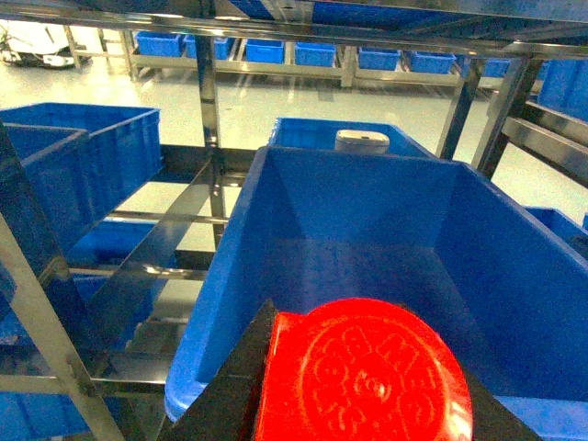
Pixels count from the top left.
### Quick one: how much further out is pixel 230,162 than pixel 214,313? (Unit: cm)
79.5

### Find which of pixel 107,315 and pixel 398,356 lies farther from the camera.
pixel 107,315

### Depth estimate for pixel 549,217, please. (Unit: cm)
125.5

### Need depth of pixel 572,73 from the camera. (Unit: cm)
89.1

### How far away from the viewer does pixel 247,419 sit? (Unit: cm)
6.2

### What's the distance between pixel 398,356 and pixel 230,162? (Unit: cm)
103.1

